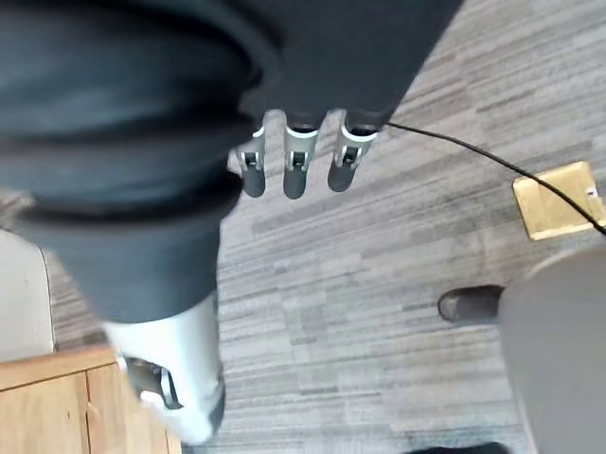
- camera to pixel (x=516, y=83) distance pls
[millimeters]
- 574 millimeters
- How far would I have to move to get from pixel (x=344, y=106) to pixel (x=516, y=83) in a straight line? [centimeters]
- 71.8 centimeters
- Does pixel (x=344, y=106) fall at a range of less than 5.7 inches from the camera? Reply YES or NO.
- YES
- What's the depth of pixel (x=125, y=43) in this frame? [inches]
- 1.4 inches
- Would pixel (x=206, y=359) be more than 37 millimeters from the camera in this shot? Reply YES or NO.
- YES
